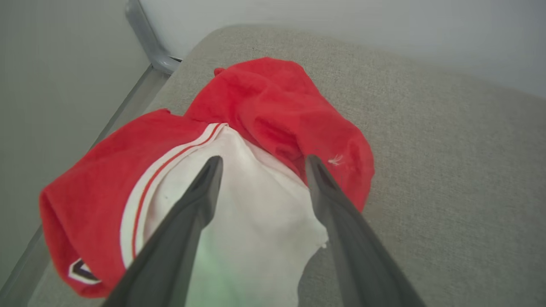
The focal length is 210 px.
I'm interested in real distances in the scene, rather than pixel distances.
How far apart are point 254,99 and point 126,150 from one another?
0.349ft

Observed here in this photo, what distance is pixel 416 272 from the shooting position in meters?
0.159

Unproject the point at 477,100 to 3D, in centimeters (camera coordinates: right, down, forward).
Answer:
(26.2, -5.8, 25.1)

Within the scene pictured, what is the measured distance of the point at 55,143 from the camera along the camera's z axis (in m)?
0.442

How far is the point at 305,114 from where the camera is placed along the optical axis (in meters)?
0.159

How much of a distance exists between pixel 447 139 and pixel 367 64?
0.134m

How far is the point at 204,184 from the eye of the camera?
84 mm

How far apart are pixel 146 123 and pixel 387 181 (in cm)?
22.1

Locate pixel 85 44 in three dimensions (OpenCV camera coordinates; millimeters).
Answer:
(-402, -221, 429)

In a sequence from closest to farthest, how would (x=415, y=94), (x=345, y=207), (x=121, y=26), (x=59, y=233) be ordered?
(x=345, y=207) < (x=59, y=233) < (x=415, y=94) < (x=121, y=26)

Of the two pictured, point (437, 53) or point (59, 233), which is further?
point (437, 53)

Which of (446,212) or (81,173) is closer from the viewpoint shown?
(81,173)

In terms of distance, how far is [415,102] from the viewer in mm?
242

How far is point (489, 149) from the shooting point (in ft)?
0.699

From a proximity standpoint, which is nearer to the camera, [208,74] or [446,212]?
[446,212]

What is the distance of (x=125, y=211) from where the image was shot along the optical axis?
112 millimetres

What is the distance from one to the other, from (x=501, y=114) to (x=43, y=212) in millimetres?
444

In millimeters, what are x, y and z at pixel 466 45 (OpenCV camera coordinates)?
(357, -185, 358)

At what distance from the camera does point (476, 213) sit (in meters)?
0.179

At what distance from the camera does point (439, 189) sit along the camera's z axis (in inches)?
7.45

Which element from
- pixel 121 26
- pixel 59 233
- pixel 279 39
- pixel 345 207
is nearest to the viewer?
pixel 345 207

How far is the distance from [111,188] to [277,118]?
0.385 ft

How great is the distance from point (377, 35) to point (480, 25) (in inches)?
6.50
